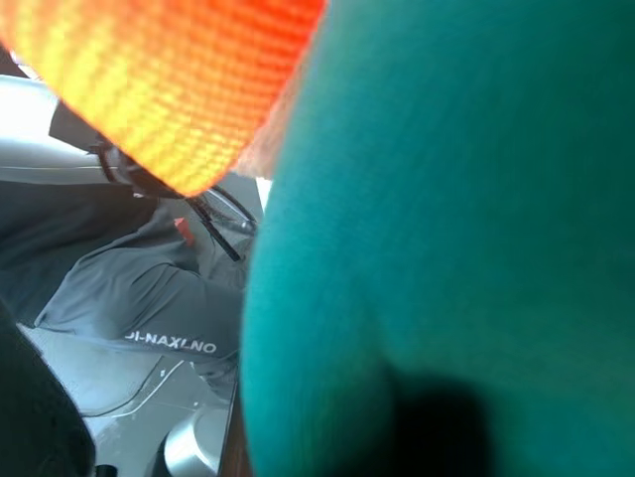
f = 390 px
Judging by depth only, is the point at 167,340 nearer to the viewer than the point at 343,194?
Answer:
Nope.
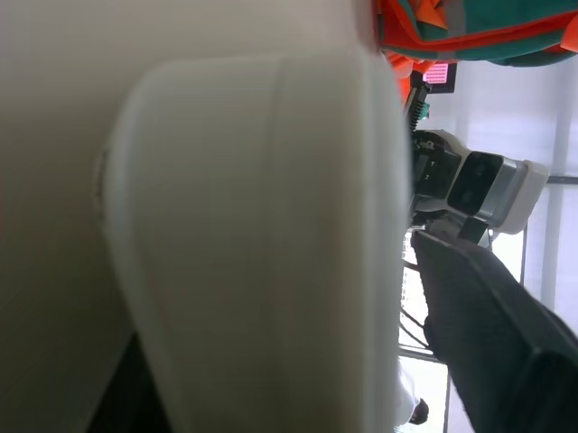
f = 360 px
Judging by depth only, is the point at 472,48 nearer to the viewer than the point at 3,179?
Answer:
Nope.
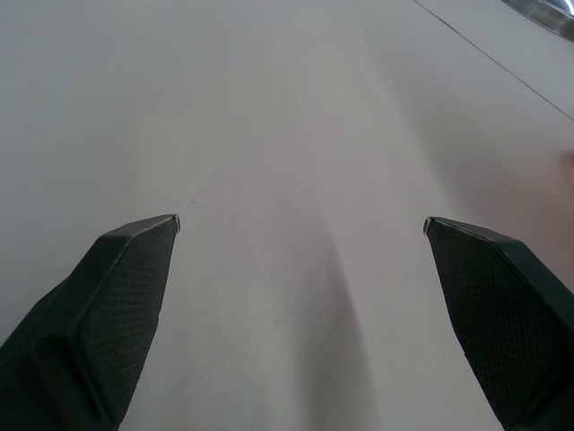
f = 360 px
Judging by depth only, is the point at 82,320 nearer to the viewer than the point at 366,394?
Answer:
Yep.
